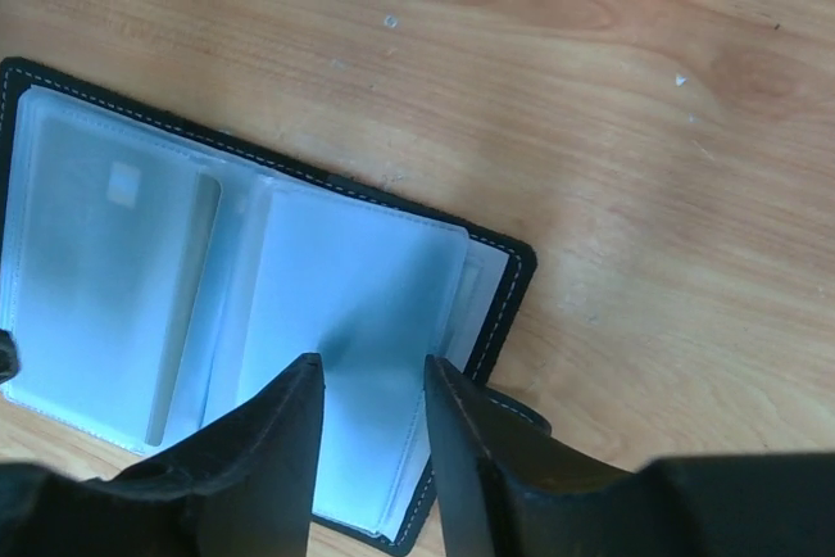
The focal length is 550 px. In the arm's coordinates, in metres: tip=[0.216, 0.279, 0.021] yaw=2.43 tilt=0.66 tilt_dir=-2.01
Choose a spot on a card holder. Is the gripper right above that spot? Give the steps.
Card holder: pixel (187, 259)
Where the gripper would land: (360, 369)
Offset right in the image ~ -0.047 m
Offset up in the image ~ 0.030 m
Image right, in the arm's axes = (cos(yaw), sin(yaw)) = (cos(2.43), sin(2.43)) = (-0.757, 0.653)
Image up, in the arm's axes = (-sin(yaw), cos(yaw)) = (-0.653, -0.757)
Move = offset right * image right + offset up * image up = -0.047 * (-0.757, 0.653) + 0.030 * (-0.653, -0.757) = (0.016, -0.053) m
New position = tip + move = (0.216, 0.279) + (0.016, -0.053) = (0.232, 0.226) m
Distance to move = sqrt(0.016**2 + (-0.053)**2) = 0.055 m
Lined up (within 0.02 m)? 0.055 >= 0.02, so no
